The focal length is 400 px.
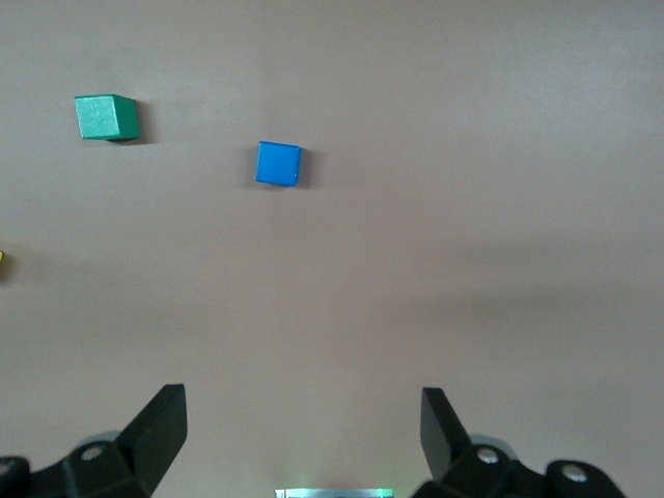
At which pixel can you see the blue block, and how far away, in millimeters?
[278,164], 499 millimeters

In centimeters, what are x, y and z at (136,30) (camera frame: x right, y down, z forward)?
(-25.1, -27.9, 50.3)

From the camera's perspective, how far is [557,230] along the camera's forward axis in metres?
0.539

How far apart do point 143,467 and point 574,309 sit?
0.591m

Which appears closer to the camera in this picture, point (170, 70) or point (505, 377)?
point (170, 70)

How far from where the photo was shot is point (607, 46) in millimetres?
495

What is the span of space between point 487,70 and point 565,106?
11.3 centimetres

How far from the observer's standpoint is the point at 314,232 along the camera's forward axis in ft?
1.798

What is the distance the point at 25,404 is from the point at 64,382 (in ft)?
0.246

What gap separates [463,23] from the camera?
0.493 meters

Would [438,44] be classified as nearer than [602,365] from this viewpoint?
Yes

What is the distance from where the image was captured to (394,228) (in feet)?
1.786

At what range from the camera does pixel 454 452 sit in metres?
0.113

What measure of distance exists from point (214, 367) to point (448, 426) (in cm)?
52.8

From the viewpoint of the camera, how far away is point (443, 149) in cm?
52.4

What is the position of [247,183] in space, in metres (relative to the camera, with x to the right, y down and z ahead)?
(-0.117, -0.090, 0.538)

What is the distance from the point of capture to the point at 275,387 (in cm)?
59.1
